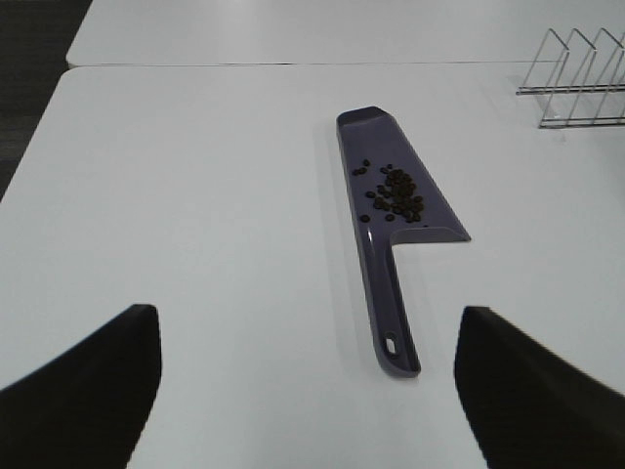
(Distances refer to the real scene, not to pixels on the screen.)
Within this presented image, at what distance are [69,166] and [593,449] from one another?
0.44m

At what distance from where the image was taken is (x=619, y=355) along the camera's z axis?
31.6 cm

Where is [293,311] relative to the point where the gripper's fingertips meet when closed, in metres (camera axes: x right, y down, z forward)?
(-0.012, 0.037, 0.215)

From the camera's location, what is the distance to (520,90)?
20.47 inches

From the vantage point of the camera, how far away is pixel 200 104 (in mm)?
497

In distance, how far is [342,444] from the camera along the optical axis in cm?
27.9

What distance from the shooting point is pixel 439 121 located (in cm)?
48.4

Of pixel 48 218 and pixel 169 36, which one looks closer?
pixel 48 218

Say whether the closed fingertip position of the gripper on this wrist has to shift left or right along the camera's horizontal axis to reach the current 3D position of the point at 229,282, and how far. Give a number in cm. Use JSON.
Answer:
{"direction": "left", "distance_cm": 5.9}

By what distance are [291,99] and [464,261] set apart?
25.1 cm

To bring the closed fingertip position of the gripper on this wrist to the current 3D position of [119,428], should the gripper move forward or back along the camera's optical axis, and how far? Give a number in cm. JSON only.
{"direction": "back", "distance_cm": 2.4}

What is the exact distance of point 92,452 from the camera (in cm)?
8.6

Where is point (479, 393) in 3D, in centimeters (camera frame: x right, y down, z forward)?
(3.7, 4.0, 10.7)

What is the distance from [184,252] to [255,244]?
54 millimetres

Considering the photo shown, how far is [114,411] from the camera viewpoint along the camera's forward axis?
0.311 feet

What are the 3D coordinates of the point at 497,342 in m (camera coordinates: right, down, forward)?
(0.038, 0.026, 0.099)

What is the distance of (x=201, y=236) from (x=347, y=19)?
390 millimetres

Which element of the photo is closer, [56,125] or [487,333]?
[487,333]

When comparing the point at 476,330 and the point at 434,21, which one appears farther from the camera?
the point at 434,21

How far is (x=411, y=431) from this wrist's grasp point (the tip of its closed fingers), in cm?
19.8

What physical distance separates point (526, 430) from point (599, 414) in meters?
0.02

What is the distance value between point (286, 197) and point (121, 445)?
0.32 m

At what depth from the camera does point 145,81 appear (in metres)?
0.52

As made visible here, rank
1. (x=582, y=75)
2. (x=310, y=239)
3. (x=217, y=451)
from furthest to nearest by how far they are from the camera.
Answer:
(x=582, y=75), (x=310, y=239), (x=217, y=451)

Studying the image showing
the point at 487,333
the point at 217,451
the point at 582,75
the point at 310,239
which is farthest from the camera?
the point at 582,75

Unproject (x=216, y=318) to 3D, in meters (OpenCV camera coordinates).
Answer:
(-0.065, 0.072, 0.332)

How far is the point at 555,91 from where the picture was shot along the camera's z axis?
0.52 meters
